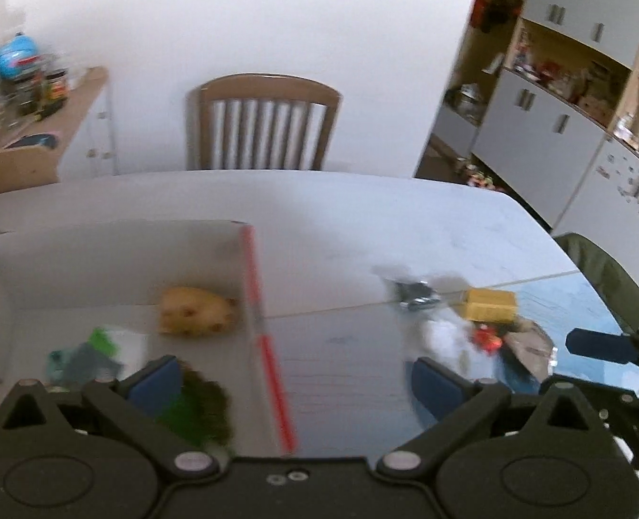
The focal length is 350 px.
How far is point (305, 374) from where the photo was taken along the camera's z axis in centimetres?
34.1

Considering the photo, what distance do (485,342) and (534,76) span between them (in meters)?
2.720

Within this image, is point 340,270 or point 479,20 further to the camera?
point 479,20

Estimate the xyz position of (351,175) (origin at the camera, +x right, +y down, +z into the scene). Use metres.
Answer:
(0.060, -0.157, 0.653)

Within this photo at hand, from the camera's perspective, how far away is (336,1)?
0.951 m

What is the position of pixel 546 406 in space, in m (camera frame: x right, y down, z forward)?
(0.060, 0.037, 0.074)

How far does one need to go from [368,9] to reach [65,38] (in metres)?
0.996

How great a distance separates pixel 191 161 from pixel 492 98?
91.82 inches

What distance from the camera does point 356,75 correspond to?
1177 millimetres

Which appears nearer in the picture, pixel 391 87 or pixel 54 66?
pixel 54 66

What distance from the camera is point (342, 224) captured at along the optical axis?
53.6 cm

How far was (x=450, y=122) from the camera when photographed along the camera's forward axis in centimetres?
281.8

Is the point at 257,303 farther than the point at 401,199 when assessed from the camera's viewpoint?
No

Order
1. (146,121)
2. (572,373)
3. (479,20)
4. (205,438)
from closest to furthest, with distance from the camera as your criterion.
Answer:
1. (205,438)
2. (572,373)
3. (146,121)
4. (479,20)

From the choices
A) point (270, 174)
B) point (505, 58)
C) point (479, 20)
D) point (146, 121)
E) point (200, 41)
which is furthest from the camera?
point (479, 20)

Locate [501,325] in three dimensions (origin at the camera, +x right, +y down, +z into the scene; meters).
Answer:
(0.253, 0.089, 0.439)

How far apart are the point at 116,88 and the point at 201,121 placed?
33.0 cm

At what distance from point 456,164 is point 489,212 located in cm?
225.9

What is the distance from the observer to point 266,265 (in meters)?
0.440

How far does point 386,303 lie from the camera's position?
43.5cm

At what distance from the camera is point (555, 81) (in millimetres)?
1991

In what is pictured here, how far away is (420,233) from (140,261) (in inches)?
16.75

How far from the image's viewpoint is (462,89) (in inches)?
104.44
